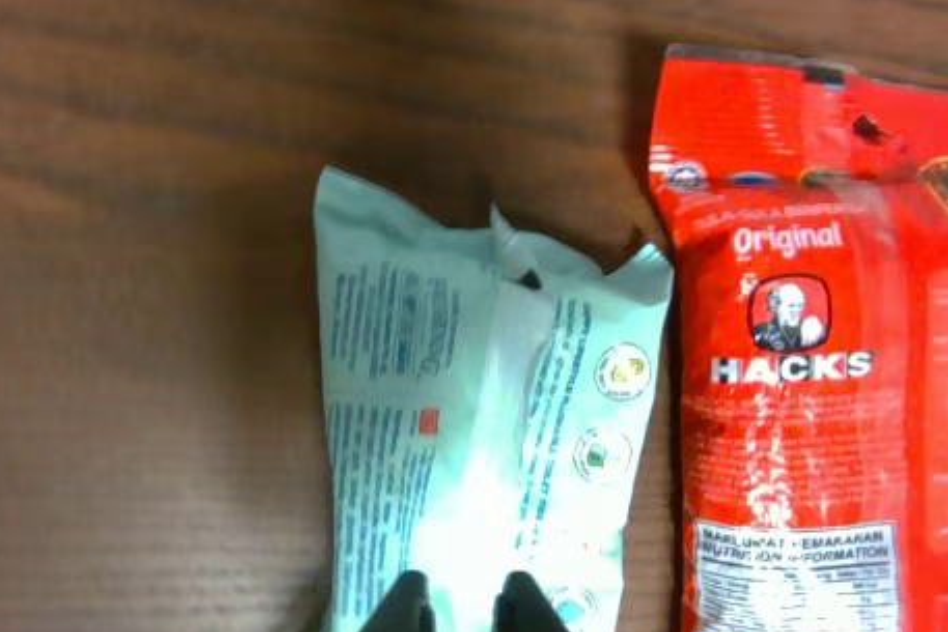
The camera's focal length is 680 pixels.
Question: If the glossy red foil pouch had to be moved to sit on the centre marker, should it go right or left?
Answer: left

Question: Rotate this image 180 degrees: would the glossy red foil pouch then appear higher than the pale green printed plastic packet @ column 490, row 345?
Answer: no

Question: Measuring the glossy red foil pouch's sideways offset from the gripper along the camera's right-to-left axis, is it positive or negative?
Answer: negative

